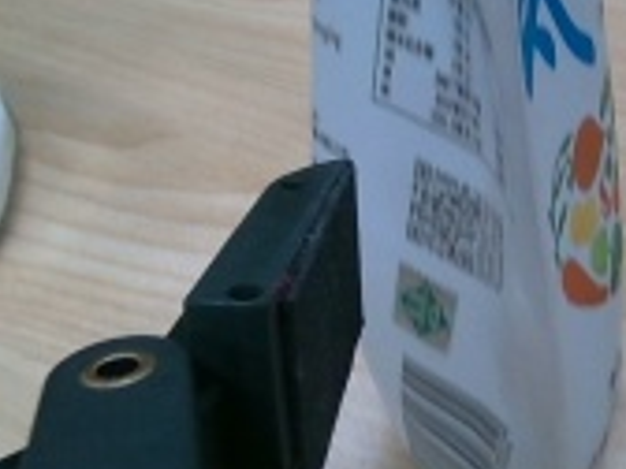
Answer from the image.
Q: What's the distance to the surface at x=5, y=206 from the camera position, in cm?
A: 25.3 centimetres
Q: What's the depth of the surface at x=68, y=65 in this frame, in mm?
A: 316 millimetres
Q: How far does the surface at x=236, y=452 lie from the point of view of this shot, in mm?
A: 78 millimetres
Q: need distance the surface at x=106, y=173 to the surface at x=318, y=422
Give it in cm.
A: 19.6 centimetres
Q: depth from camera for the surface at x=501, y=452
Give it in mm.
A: 116 millimetres
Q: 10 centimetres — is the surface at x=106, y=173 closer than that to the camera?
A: no
